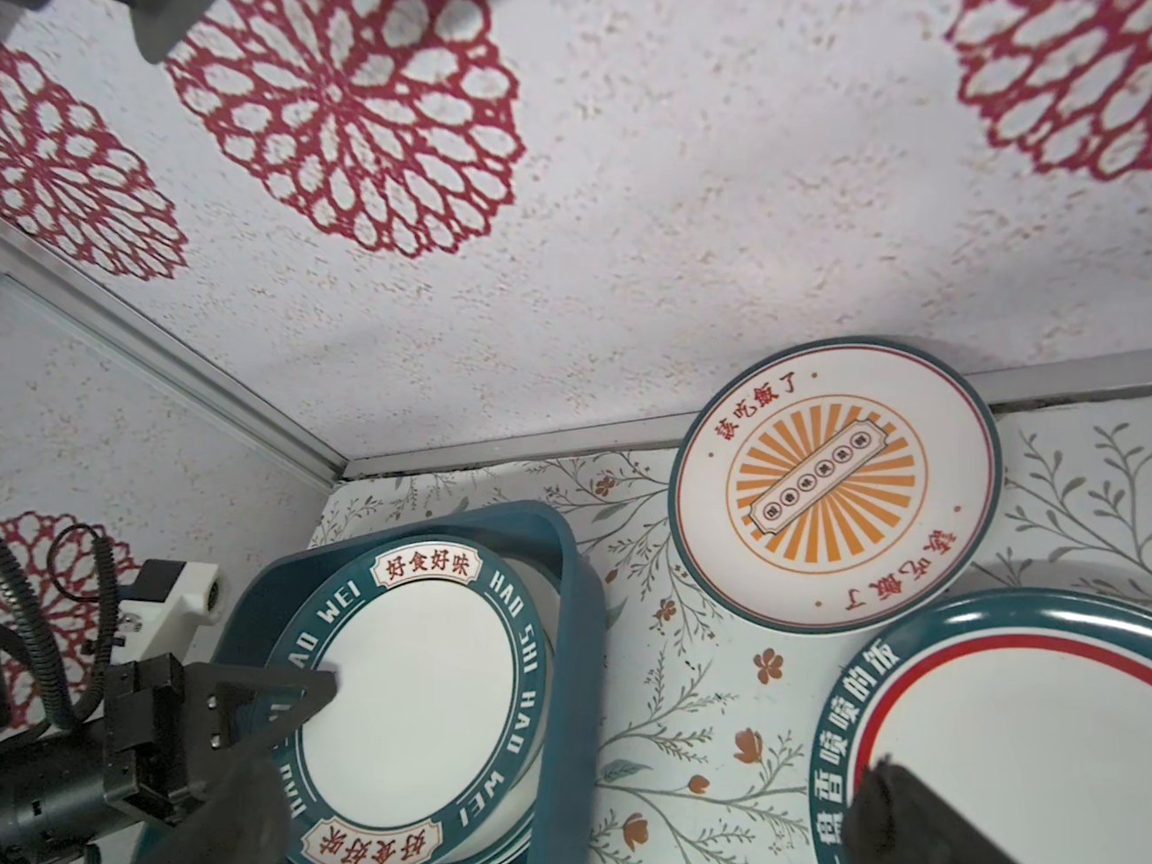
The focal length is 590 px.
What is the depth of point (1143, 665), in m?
0.233
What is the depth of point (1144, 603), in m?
0.250
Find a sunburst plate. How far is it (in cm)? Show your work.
Position in the image: (829, 488)
Endpoints: (809, 344), (861, 627)
Span in pixels = sqrt((861 - 809)^2 + (627 - 344)^2) = 288 px
True span ≈ 17.4 cm
Distance from the camera = focal length * true span / span in pixels = 590 * 17.4 / 288 = 35.6 cm
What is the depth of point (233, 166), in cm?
37.8
